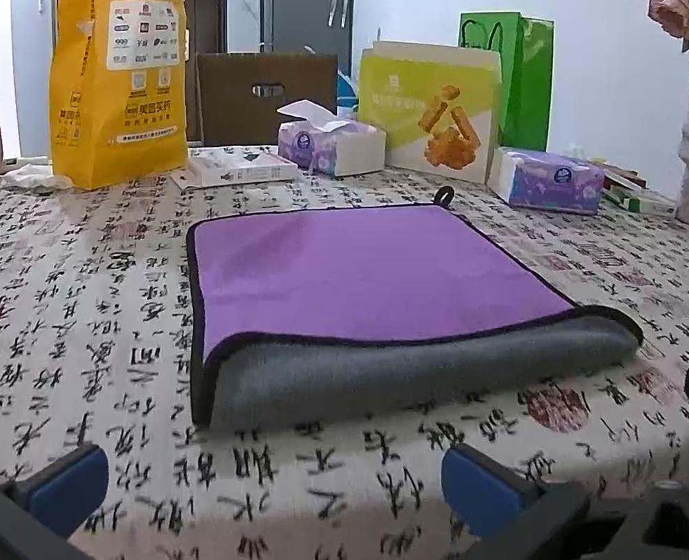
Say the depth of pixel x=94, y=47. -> 56.9 cm.
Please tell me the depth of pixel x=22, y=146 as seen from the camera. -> 257.8 cm.
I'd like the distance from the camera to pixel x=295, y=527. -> 20.3 cm.
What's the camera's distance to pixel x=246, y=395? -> 24.4 cm.
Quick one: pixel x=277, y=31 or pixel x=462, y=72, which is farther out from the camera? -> Pixel x=277, y=31.
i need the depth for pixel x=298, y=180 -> 70.0 cm.
